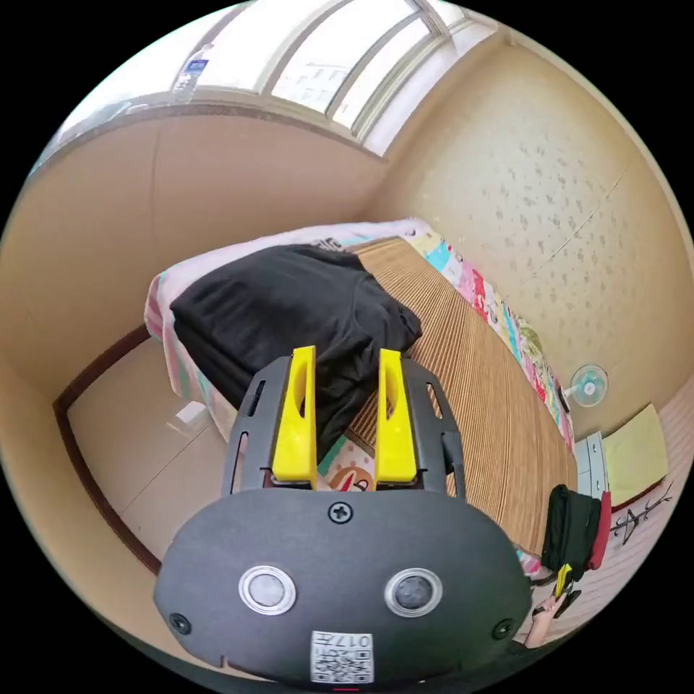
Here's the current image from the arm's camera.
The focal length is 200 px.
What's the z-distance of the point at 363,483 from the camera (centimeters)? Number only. 27.9
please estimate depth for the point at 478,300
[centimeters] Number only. 105.2
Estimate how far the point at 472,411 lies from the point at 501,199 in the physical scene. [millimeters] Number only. 1652
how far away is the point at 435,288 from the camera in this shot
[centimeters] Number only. 79.2
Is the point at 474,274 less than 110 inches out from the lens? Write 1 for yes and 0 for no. 1
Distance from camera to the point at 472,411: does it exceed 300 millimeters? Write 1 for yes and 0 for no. 1
